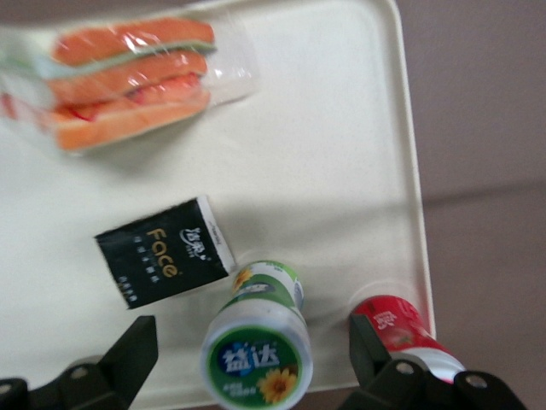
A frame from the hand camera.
Input: Find the green gum. Give the pixel, then the depth in m.
Output: column 258, row 336, 0.15 m
Input: Tell me how far into the scene the point at column 282, row 191 sits, measured from the camera. Roughly is fine. Use a full sentence.
Output: Along the camera's viewing axis, the point at column 282, row 191 is 0.22 m out.
